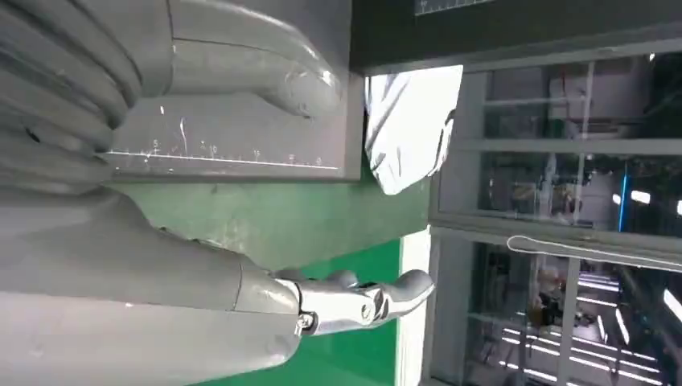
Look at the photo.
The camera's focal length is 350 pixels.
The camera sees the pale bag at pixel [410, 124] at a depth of 53.4 cm.
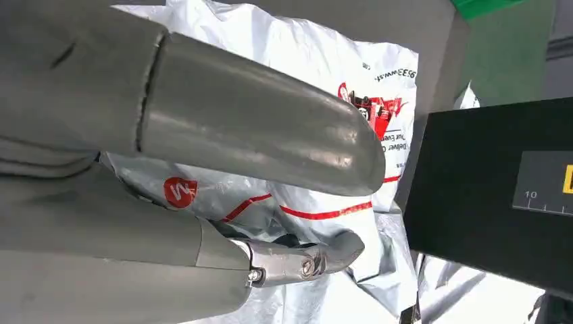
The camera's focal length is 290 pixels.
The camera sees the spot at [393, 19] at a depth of 26.7 cm.
